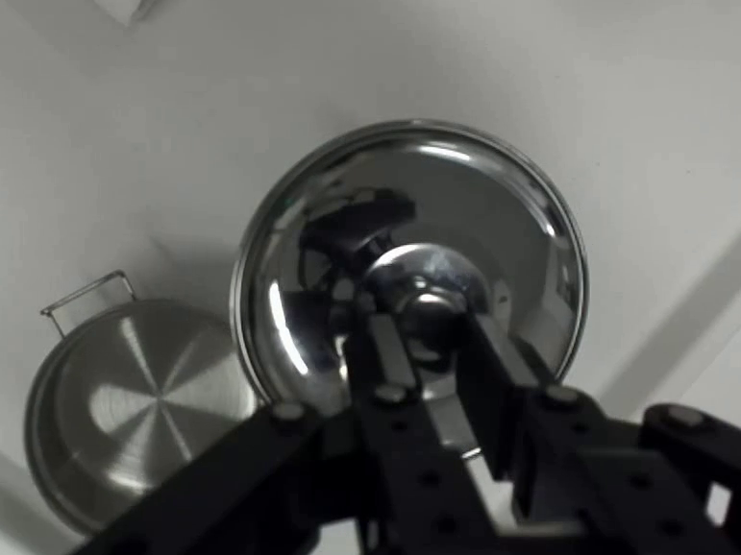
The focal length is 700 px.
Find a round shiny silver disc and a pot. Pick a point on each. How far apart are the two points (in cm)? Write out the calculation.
Round shiny silver disc: pixel (454, 198), depth ~ 19.0 cm
Pot: pixel (136, 409), depth ~ 30.0 cm
Difference in the image plane ~ 13.5 cm
Depth difference = 30.0 - 19.0 = 11.0 cm
Straight-line distance = sqrt(difference in the image plane**2 + depth difference**2) = sqrt(13.5**2 + 11.0**2) = 17.4 cm
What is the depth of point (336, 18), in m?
0.295
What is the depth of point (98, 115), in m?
0.283
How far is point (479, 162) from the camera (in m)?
0.189
